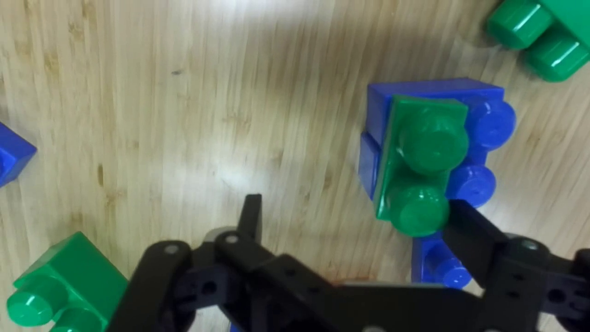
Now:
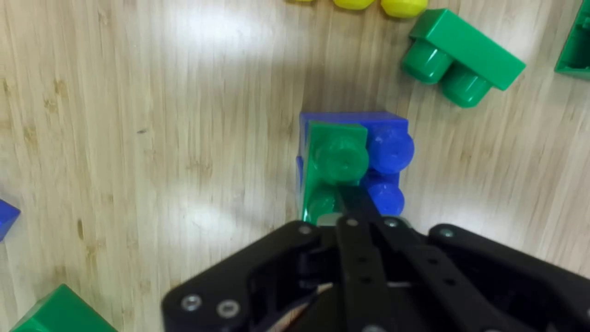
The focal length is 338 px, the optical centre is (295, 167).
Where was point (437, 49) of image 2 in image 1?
[540, 4]
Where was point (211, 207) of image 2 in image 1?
[244, 166]
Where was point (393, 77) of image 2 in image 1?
[471, 38]
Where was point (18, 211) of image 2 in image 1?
[34, 148]
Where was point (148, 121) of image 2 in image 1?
[185, 61]
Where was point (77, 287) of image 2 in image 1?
[93, 236]
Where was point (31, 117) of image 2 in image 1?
[53, 43]
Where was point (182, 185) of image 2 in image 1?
[216, 138]
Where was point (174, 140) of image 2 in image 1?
[211, 87]
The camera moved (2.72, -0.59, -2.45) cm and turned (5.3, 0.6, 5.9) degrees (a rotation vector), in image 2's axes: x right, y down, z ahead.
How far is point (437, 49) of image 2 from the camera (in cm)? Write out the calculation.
Same point in image 1: (540, 4)
Lens distortion: small
Corrected for the turn = (540, 4) rotated by (-5.3, -0.6, -5.9) degrees = (509, 19)
Parallax in x = 509 - 437 = 72 px
Pixels from centre = 509 - 295 = 214 px
Depth = (focal length · move right - pixels from centre · move ahead) / parallax = (338 · 2.72 - 214 · (-2.45)) / 72 = (919.36 - (-524.3)) / 72 = 1443.66 / 72 = 20.1 cm
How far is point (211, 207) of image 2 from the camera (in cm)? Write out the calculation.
Same point in image 1: (244, 166)
Lens distortion: small
Corrected for the turn = (244, 166) rotated by (-5.3, -0.6, -5.9) degrees = (242, 203)
Parallax in x = 242 - 211 = 31 px
Pixels from centre = 242 - 295 = -53 px
Depth = (focal length · move right - pixels from centre · move ahead) / parallax = (338 · 2.72 - (-53) · (-2.45)) / 31 = (919.36 - 129.85) / 31 = 789.51 / 31 = 25.5 cm
